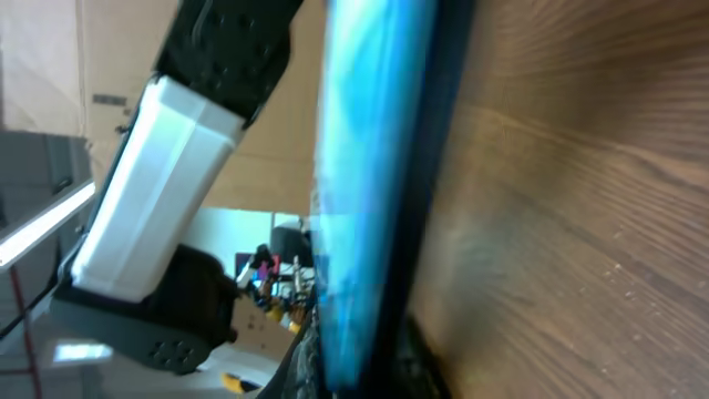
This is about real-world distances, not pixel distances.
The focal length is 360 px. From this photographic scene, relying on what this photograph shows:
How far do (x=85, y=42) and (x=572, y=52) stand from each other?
3.020 feet

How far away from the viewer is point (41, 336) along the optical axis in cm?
373.3

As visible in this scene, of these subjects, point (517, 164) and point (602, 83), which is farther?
point (517, 164)

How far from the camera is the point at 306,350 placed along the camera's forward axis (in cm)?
7.0

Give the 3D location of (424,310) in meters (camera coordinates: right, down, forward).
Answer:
(0.118, 0.182, 0.579)

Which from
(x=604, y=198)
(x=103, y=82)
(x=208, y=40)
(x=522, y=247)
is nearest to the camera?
(x=208, y=40)

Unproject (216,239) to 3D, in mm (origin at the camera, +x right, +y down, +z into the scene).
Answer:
(-1363, 426, 3629)

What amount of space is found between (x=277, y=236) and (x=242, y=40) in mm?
3500

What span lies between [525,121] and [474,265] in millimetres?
182

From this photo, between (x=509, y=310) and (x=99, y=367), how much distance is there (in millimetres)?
5017

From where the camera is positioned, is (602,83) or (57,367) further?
(57,367)

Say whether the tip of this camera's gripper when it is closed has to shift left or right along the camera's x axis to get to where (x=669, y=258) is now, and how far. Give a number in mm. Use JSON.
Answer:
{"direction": "right", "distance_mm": 205}

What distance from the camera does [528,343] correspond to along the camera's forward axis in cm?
34.6

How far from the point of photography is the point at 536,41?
14.31 inches

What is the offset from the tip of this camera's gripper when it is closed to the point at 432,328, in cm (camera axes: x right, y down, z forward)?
(12.4, 16.5, 45.3)

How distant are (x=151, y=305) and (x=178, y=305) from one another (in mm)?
21

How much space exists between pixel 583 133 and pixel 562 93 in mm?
48

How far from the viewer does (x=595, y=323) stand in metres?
0.28

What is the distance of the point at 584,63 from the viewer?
0.30m

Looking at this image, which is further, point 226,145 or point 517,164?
point 517,164

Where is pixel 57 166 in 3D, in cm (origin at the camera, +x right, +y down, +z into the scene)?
(-292.7, -30.8, 353.9)

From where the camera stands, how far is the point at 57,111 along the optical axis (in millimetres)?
806

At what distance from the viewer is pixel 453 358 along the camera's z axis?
0.48 m

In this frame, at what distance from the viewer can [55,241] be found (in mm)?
3698

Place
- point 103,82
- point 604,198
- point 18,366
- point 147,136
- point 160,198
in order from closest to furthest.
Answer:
1. point 147,136
2. point 160,198
3. point 604,198
4. point 103,82
5. point 18,366

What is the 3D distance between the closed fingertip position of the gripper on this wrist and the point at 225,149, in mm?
168

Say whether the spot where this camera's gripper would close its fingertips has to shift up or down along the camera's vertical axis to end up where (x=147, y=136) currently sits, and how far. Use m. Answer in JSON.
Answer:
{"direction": "up", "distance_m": 0.072}
